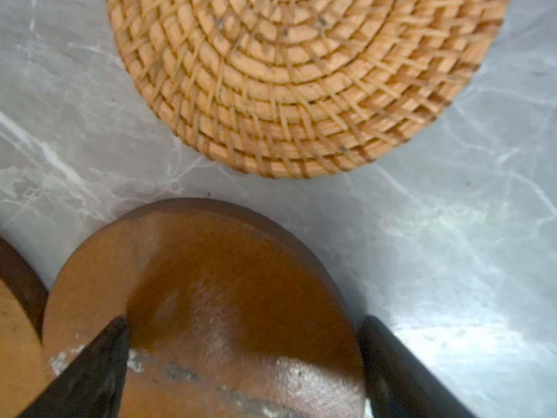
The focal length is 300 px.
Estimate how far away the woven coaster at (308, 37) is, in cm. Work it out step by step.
True size ~ 10.1 cm
Opposite edges: (116, 43), (491, 43)
Size in pixels = 491 - 116 = 375 px
Depth = focal length * true size / size in pixels = 300 * 10.1 / 375 = 8.1 cm
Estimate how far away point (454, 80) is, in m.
0.075
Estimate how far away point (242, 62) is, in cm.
8.3
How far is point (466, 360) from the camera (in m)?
0.090
